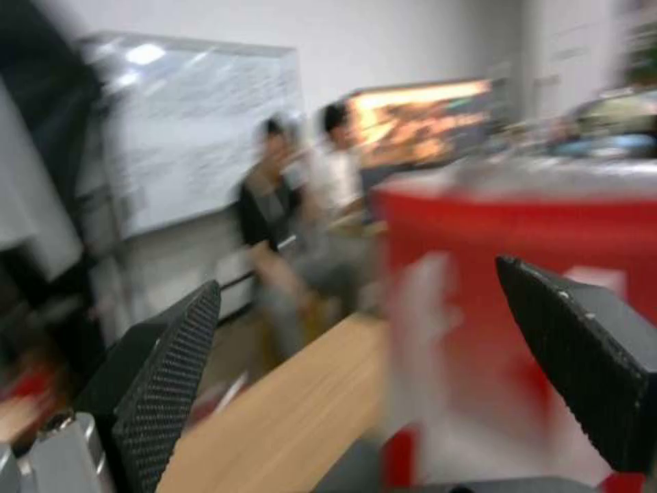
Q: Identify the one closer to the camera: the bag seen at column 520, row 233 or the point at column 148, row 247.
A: the bag seen at column 520, row 233
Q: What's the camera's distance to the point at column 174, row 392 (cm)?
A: 8.5cm
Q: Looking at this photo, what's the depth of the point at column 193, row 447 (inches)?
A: 20.6in
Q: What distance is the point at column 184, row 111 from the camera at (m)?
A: 2.378m
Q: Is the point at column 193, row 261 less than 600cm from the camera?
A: yes
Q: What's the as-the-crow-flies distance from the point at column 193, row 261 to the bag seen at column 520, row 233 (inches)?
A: 110.3in
